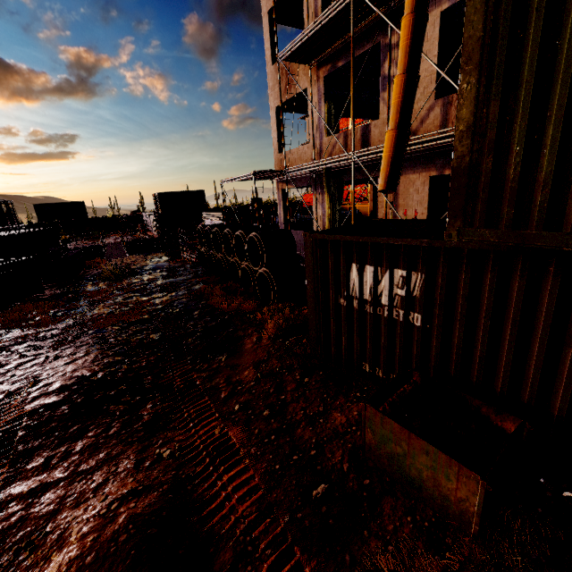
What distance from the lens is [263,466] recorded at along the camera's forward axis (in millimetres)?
3533

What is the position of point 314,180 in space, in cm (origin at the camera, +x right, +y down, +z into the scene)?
(131, -488, 1330)

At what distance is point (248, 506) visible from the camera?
9.99 feet

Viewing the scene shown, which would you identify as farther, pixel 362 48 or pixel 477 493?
pixel 362 48

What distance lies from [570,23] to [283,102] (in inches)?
550

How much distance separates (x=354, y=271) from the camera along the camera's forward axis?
15.0ft

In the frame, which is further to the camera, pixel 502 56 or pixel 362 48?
pixel 362 48

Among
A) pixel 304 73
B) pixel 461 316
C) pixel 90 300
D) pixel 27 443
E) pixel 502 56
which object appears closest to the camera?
pixel 502 56

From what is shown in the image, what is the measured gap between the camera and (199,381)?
575cm

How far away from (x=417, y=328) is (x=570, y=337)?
1519mm

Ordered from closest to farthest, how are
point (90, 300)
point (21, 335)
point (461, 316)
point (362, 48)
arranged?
point (461, 316) < point (21, 335) < point (362, 48) < point (90, 300)

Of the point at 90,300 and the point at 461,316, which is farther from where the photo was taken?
the point at 90,300

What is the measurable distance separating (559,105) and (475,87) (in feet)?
2.56

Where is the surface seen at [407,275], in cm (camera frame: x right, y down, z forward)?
(166, -14, 392)

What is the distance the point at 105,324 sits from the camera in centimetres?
870

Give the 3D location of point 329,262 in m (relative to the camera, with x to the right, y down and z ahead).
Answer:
(0.75, -0.41, 4.92)

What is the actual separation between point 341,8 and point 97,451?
11950 millimetres

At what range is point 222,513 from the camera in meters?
2.98

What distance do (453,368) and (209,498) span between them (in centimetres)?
335

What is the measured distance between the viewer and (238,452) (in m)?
3.77

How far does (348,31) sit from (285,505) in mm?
12734

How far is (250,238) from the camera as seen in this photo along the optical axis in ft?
30.9

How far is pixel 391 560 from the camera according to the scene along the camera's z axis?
8.27 feet
